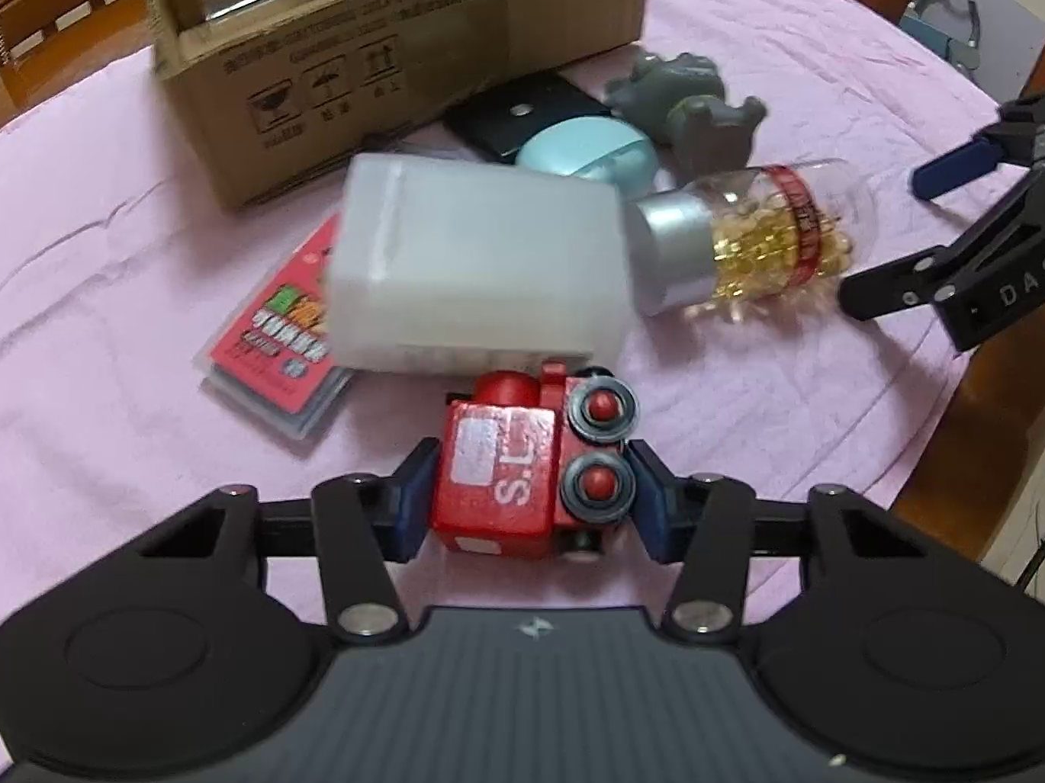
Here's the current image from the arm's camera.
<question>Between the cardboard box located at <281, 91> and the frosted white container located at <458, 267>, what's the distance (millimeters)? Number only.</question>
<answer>122</answer>
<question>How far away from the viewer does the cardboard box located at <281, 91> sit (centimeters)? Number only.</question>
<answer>19.7</answer>
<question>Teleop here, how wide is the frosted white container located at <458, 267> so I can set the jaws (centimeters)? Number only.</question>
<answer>8.2</answer>
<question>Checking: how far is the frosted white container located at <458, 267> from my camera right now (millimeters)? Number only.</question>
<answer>148</answer>
